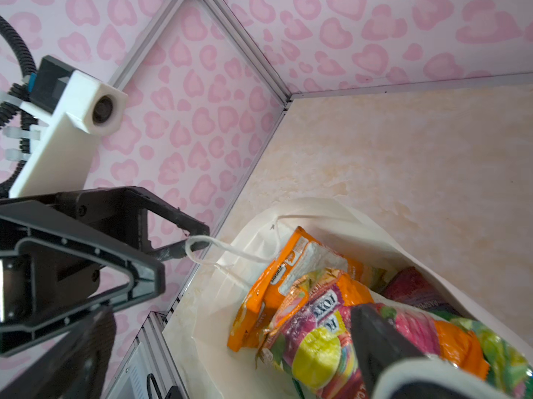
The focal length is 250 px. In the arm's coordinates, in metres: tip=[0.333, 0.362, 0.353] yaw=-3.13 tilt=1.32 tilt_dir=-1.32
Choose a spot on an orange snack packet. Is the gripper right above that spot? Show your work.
Orange snack packet: pixel (303, 257)
Going straight down, the gripper lands at: (433, 392)
Error right in the picture ≈ -0.026 m
Error up in the picture ≈ 0.084 m
Picture right, in the arm's axes = (cos(yaw), sin(yaw)) = (cos(-3.13), sin(-3.13)) = (-1.000, -0.012)
Picture up, in the arm's axes = (-sin(yaw), cos(yaw)) = (0.012, -1.000)
Move = error right · picture right + error up · picture up = -0.026 · (-1.000, -0.012) + 0.084 · (0.012, -1.000) = (0.027, -0.084) m
Target = tip + move = (0.333, 0.362) + (0.027, -0.084) = (0.360, 0.278) m
Length of the move = √(0.027² + (-0.084)²) = 0.088 m
Lined up (within 0.02 m)? 0.088 ≥ 0.02, so no
